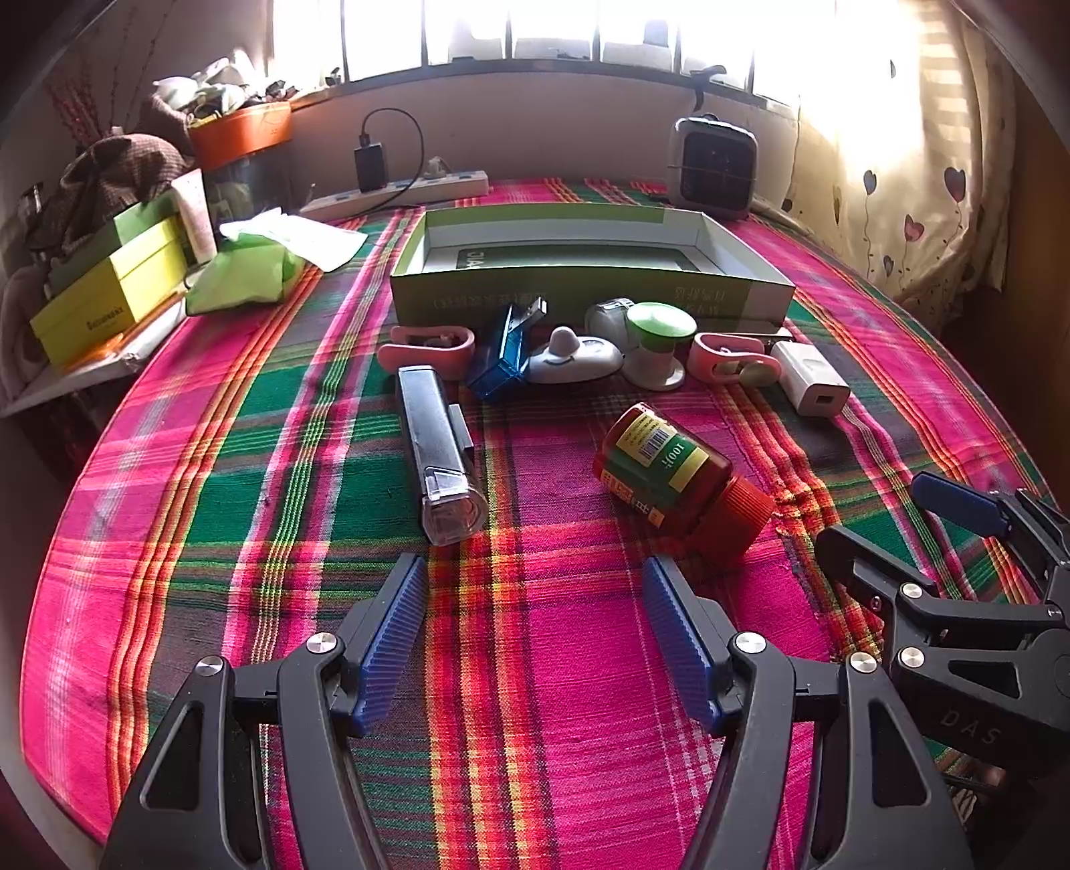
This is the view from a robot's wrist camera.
Between the power strip and the red-capped bottle, the one more in the foreground is the red-capped bottle.
In this image, the depth of the green cardboard box seen at [577, 255] is roughly 29.5 cm.
In reality, the red-capped bottle is 3.0 cm wide.
In the real scene, the green cardboard box seen at [577, 255] and the red-capped bottle seen at [652, 463] are separated by 23.6 cm, point to point.
